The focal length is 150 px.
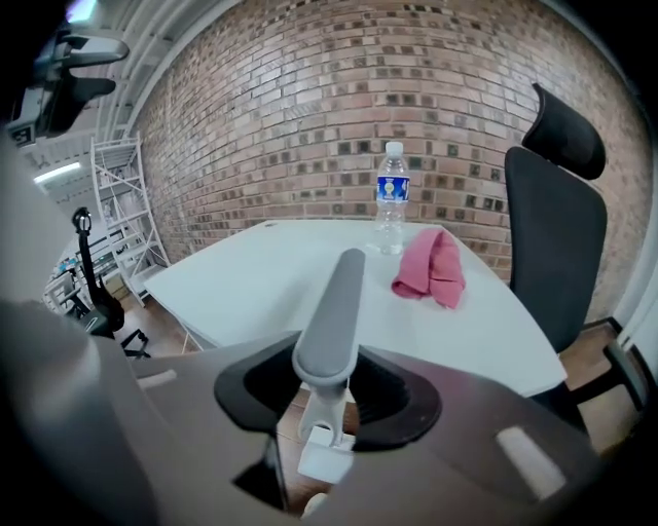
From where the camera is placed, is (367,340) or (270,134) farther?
(270,134)

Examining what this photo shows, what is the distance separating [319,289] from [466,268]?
291 millimetres

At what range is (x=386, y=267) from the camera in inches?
11.00

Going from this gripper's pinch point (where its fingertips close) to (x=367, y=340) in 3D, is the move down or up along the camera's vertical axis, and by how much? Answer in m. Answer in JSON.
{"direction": "down", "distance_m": 0.034}

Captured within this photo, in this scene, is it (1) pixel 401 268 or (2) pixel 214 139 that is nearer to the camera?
(1) pixel 401 268

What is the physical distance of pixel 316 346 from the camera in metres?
0.085

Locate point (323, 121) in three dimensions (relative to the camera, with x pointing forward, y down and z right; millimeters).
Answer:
(472, -519, -29)

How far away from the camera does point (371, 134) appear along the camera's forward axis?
0.453 meters

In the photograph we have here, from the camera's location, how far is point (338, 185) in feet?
1.882

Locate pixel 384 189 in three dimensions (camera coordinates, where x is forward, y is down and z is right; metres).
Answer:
(0.258, -0.126, 0.096)

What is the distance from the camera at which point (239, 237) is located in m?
0.510

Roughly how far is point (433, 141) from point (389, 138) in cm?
15.7

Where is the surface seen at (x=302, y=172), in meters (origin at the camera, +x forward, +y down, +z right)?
(0.586, -0.360, -0.116)

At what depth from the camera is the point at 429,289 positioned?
18.7 centimetres

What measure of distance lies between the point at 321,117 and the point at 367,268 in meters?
0.594

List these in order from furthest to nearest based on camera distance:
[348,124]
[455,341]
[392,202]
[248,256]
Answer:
[348,124], [248,256], [392,202], [455,341]

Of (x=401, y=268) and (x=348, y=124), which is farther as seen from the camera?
(x=348, y=124)

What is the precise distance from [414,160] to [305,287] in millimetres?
556

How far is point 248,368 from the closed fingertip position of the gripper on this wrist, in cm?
6.0

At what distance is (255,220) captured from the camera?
2.504 ft

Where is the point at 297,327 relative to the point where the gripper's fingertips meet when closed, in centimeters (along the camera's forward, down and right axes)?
(6.7, 2.9, -3.3)

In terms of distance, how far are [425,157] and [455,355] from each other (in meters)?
0.589

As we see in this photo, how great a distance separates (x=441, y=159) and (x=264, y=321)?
2.229 ft

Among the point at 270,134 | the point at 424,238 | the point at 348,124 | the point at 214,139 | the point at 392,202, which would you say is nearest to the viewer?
the point at 424,238

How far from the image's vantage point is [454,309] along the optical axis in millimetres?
172

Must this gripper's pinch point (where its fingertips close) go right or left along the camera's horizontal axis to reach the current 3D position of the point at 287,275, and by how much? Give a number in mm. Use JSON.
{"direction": "left", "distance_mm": 72}

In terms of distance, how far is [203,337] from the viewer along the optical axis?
0.154 m
